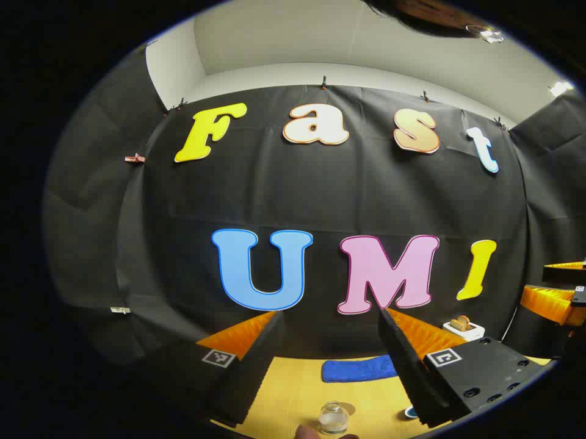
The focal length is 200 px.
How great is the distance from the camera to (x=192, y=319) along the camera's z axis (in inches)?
24.72

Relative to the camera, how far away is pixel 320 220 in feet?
1.90

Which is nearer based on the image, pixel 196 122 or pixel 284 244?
pixel 284 244

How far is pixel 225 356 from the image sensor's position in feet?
0.23

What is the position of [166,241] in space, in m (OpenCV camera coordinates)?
(-0.502, 0.089, 0.643)

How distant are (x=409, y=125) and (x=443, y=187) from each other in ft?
1.02

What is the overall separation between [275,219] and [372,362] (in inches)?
29.08

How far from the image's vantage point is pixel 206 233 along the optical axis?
2.017ft

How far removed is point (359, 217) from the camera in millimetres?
563

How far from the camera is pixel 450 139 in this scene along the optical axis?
21.42 inches

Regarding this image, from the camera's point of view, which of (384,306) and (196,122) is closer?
(384,306)

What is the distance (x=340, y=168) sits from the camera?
0.59m

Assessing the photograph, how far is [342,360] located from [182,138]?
125.0 centimetres

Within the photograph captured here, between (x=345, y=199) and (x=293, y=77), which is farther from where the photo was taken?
(x=293, y=77)

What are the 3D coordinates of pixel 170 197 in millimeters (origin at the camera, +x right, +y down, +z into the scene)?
(-495, -96, 661)

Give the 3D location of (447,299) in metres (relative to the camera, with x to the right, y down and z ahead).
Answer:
(0.564, 0.352, 0.503)

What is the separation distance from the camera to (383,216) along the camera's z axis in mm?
554

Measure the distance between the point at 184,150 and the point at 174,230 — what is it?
37.7 cm

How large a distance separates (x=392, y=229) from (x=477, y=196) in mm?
430

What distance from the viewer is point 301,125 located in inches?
25.12

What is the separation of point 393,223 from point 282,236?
0.35 meters
